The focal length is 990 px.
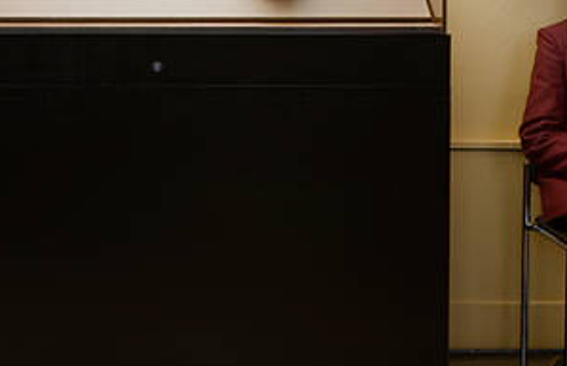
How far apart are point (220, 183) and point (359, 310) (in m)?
0.48

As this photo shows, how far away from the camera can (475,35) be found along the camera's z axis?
11.1 feet

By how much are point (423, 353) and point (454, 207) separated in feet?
3.13

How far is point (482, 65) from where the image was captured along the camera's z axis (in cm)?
339

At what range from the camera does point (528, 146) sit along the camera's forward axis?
2933 millimetres

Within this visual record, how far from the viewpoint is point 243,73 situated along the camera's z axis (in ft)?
7.99

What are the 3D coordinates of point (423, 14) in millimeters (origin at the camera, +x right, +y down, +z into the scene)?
(356, -428, 2495)

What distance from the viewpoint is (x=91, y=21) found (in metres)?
2.45

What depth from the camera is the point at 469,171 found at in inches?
134

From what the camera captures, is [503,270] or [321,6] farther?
[503,270]

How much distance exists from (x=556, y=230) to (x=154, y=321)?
1197mm

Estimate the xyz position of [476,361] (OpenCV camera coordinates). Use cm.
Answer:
(65, 60, 340)

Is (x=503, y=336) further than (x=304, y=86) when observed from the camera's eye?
Yes

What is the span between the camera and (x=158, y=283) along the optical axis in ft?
8.26

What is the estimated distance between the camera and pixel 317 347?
2.56m

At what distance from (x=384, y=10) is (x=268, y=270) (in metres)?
0.72

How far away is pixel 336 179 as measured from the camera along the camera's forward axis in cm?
250

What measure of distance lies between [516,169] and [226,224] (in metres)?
1.32

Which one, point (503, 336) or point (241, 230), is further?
point (503, 336)

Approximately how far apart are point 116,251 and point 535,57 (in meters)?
1.44

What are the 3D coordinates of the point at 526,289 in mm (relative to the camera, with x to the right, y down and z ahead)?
(760, 330, 3158)
